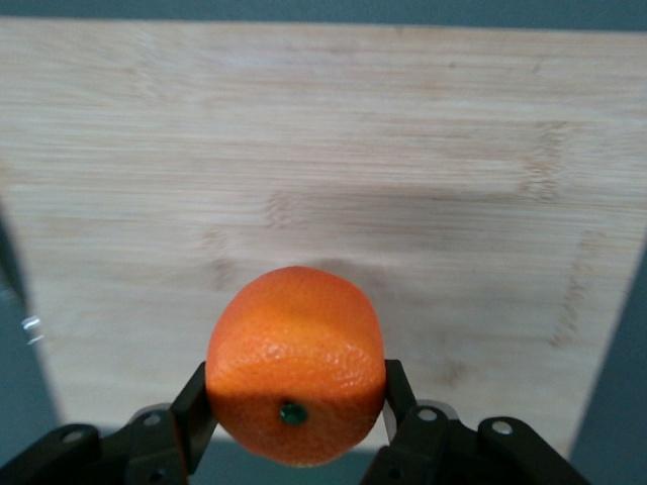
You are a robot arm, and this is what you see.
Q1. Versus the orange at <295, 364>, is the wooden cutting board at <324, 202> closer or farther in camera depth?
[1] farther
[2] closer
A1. 1

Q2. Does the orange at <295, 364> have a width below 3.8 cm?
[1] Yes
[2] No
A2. 2

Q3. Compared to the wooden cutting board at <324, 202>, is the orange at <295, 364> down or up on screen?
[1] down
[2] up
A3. 1

